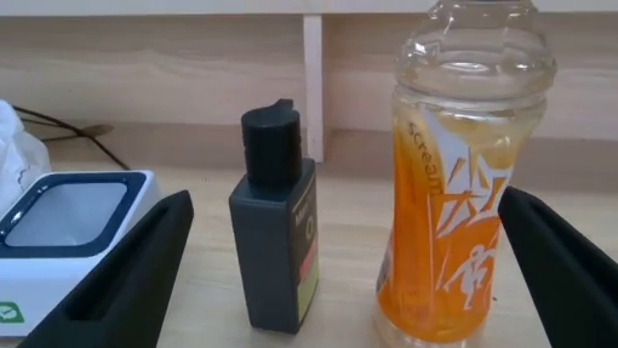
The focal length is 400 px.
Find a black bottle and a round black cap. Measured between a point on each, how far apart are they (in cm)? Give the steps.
Black bottle: at (274, 194), depth ≈ 21.7 cm
Round black cap: at (268, 123), depth ≈ 20.4 cm
Gap across the image ≈ 3.6 cm
Depth gap = 21.7 − 20.4 = 1.3 cm
Straight-line distance = √(gap across the image² + depth gap²) = √(3.6² + 1.3²) = 3.8 cm
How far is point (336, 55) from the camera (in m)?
0.473
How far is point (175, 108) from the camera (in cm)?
57.8
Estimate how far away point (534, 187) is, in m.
0.408
